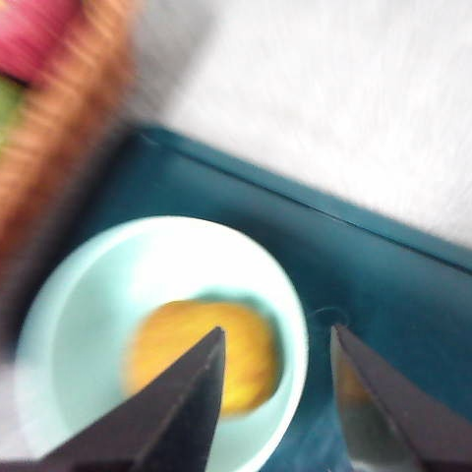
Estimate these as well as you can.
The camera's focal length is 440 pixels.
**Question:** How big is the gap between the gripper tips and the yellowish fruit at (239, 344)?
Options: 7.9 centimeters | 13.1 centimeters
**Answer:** 7.9 centimeters

